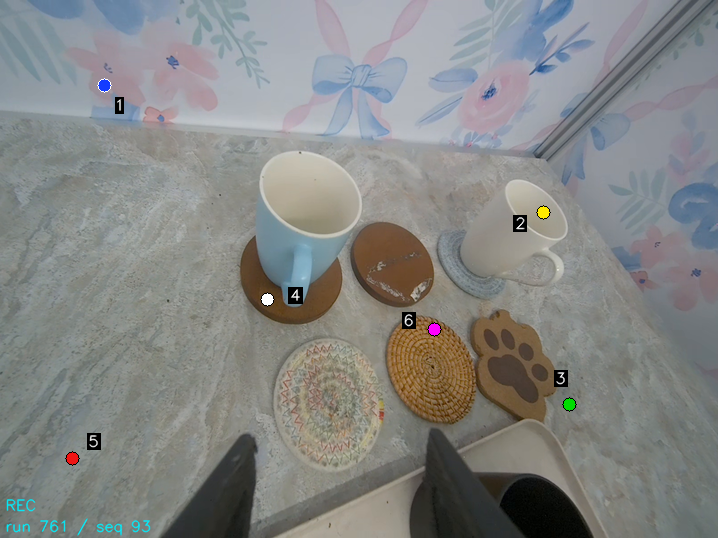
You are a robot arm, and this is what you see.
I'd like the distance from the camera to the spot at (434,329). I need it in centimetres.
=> Around 35.4 cm.
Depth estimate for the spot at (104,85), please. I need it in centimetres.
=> Around 32.7 cm.
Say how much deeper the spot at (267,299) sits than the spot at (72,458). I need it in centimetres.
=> Around 9.8 cm.
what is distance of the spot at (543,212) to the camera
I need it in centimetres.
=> Around 38.8 cm.
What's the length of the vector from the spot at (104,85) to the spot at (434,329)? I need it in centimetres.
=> Around 46.0 cm.
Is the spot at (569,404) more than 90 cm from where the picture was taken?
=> No.
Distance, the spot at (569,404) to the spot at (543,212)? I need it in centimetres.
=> Around 22.0 cm.
